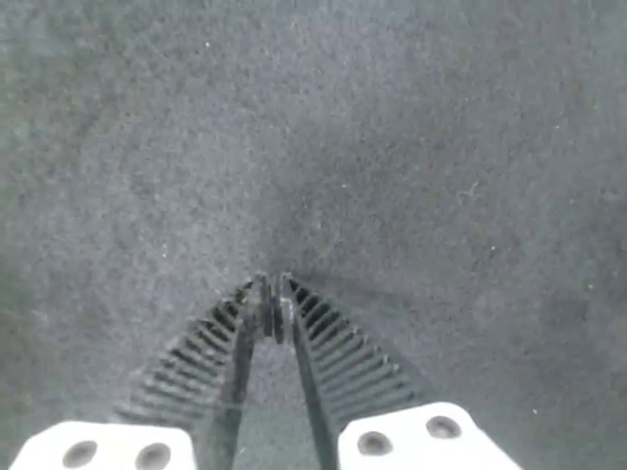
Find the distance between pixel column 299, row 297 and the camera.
~117 millimeters
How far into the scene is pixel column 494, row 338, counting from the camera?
~136 millimeters
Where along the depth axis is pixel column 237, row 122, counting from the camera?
~121 millimeters
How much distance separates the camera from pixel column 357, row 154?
~123 millimeters
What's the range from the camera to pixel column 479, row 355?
~137 millimeters
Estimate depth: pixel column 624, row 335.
~136 millimeters
